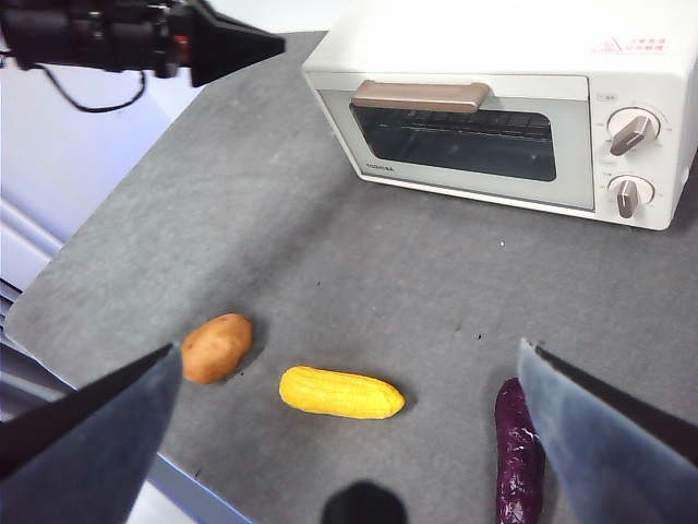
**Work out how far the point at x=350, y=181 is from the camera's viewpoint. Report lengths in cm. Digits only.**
70.1

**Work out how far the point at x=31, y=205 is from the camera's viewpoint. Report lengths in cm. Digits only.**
140.3

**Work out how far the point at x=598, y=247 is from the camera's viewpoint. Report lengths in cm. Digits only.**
50.4

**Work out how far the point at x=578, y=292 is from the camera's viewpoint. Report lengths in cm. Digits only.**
48.4

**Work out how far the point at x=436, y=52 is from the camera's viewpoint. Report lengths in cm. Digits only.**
44.6

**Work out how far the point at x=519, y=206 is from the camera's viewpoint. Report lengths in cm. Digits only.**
56.8

